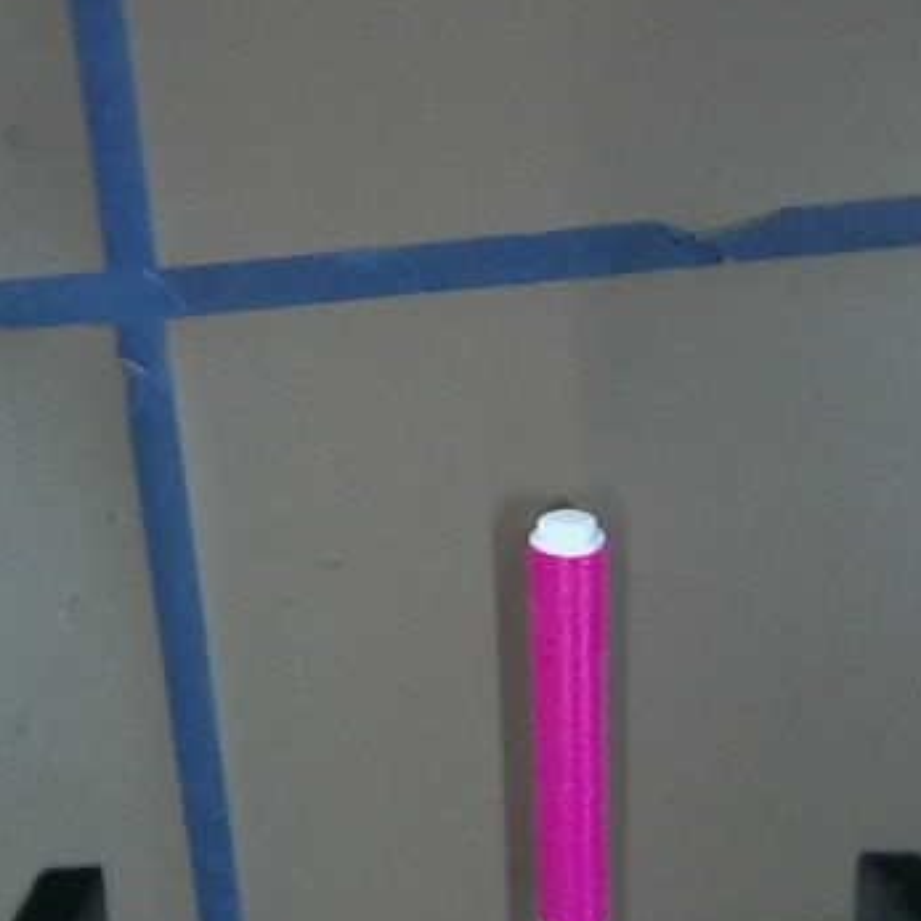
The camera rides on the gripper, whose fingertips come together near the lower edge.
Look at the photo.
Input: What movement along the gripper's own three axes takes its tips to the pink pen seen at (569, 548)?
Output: Right 1.0 inches; up 1.1 inches; forward 3.6 inches.
